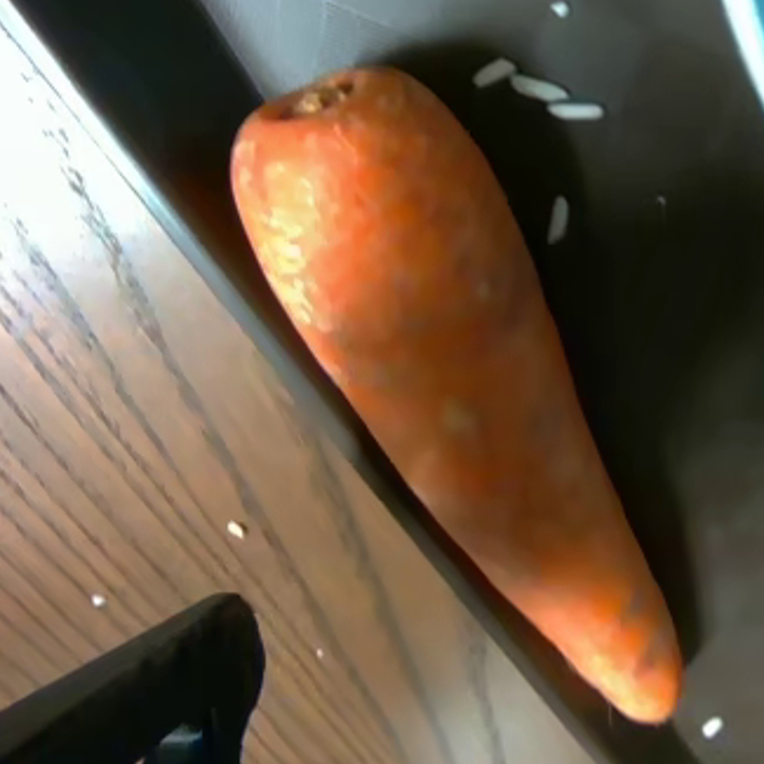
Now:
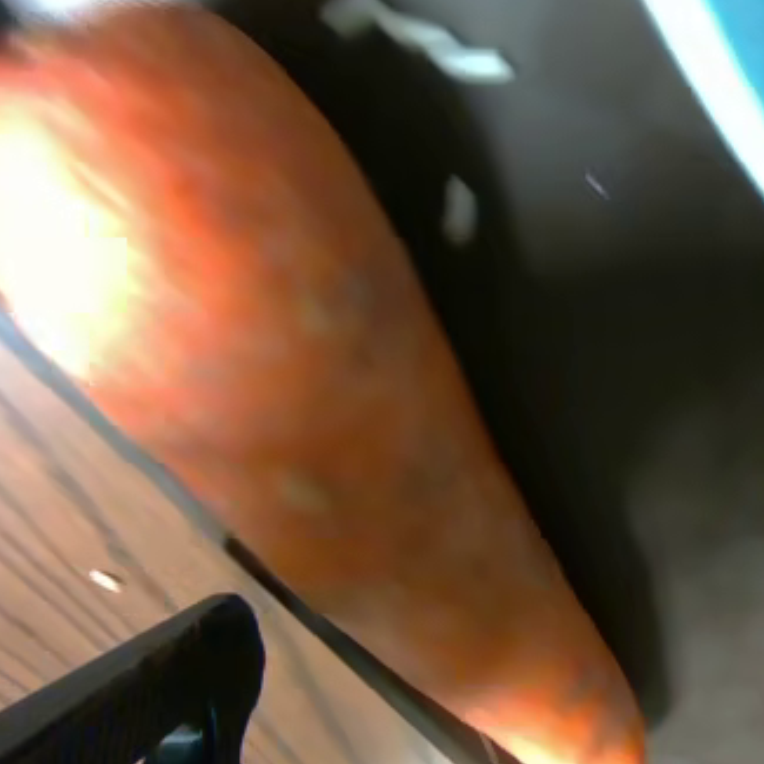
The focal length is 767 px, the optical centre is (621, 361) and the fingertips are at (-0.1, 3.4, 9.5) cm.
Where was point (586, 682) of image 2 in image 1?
[642, 599]
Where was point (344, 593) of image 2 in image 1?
[477, 503]
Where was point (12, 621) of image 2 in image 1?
[152, 566]
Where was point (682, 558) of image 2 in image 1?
[713, 506]
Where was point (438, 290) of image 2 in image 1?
[539, 280]
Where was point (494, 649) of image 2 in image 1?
[576, 559]
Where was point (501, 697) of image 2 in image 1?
[578, 599]
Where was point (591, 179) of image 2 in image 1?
[656, 196]
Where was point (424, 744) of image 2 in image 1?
[490, 671]
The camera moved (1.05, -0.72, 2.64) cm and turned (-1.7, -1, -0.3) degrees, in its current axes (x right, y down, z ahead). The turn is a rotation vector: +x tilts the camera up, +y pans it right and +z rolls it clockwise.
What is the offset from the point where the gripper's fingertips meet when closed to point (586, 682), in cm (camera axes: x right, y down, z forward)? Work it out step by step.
In image 1: (642, 599)
Lens distortion: small
Corrected for the turn = (642, 599) rotated by (1.7, 1, 0.3) degrees = (654, 575)
Shift in y = 575 - 682 = -107 px
Pixels from centre = 575 - 361 = 214 px
Depth = (focal length * move down - pixels from centre * move ahead) / shift = (767 * (-0.72) - 214 * 2.64) / (-107) = (-552.24 - 564.96) / (-107) = -1117.2 / (-107) = 10.4 cm
Right of the camera = (x - centre x) * depth / focal length = (586 - 621) * 10.4 / 767 = -0.5 cm
Down from the camera = (y - centre y) * depth / focal length = (682 - 361) * 10.4 / 767 = 4.4 cm
From the fingertips = (right, down, depth) - fingertips = (-0.5, 4.4, 10.4) - (-0.1, 3.4, 9.5) = (-0.4, 1.0, 0.9) cm
Between the fingers? maybe
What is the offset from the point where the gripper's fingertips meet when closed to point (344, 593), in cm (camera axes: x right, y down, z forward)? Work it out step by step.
In image 1: (477, 503)
Lens distortion: small
Corrected for the turn = (477, 503) rotated by (1.7, 1, 0.3) degrees = (491, 478)
Shift in x = 491 - 344 = 147 px
Pixels from centre = 491 - 621 = -130 px
Depth = (focal length * move right - pixels from centre * move ahead) / shift = (767 * 1.05 - (-130) * 2.64) / 147 = (805.35 - (-343.2)) / 147 = 1148.55 / 147 = 7.8 cm
Right of the camera = (x - centre x) * depth / focal length = (344 - 621) * 7.8 / 767 = -2.8 cm
Down from the camera = (y - centre y) * depth / focal length = (593 - 361) * 7.8 / 767 = 2.4 cm
From the fingertips = (right, down, depth) - fingertips = (-2.8, 2.4, 7.8) - (-0.1, 3.4, 9.5) = (-2.7, -1.0, -1.7) cm
Between the fingers? maybe
